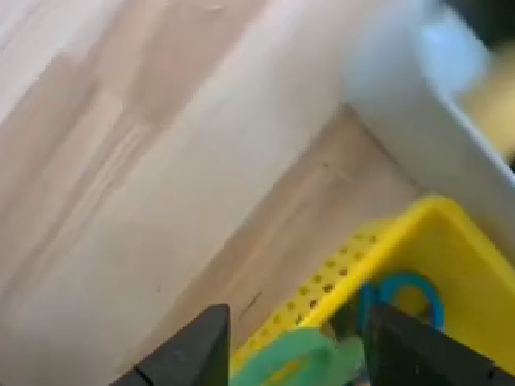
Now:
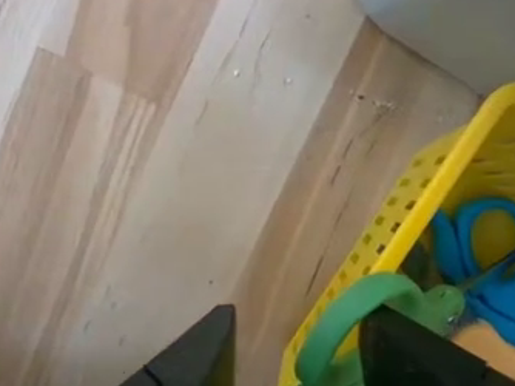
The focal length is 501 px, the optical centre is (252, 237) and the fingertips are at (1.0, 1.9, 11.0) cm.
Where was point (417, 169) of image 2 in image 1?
[355, 241]
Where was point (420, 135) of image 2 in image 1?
[365, 208]
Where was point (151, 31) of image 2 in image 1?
[165, 62]
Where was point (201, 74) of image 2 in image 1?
[197, 111]
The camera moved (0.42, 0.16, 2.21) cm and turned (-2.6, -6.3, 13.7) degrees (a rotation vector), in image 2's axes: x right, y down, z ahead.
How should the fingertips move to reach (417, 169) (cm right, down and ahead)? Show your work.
In image 1: (355, 241)
Lens distortion: small, but there's too little parallax to triangulate reliably
Depth ≈ 15.0 cm
Right of the camera = (x − centre x) × depth ÷ focal length = (417 − 252) × 15.0 ÷ 501 = 4.9 cm
Down from the camera = (y − centre y) × depth ÷ focal length = (169 − 237) × 15.0 ÷ 501 = -2.0 cm
From the fingertips = (right, down, depth) − fingertips = (4.9, -2.0, 15.0) − (1.0, 1.9, 11.0) = (3.9, -3.9, 4.0) cm
Between the fingers? no
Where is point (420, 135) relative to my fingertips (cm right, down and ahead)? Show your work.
In image 1: (365, 208)
Lens distortion: small, but there's too little parallax to triangulate reliably
Depth ≈ 16.5 cm
Right of the camera = (x − centre x) × depth ÷ focal length = (420 − 252) × 16.5 ÷ 501 = 5.5 cm
Down from the camera = (y − centre y) × depth ÷ focal length = (135 − 237) × 16.5 ÷ 501 = -3.4 cm
From the fingertips = (right, down, depth) − fingertips = (5.5, -3.4, 16.5) − (1.0, 1.9, 11.0) = (4.5, -5.3, 5.5) cm
Between the fingers? no
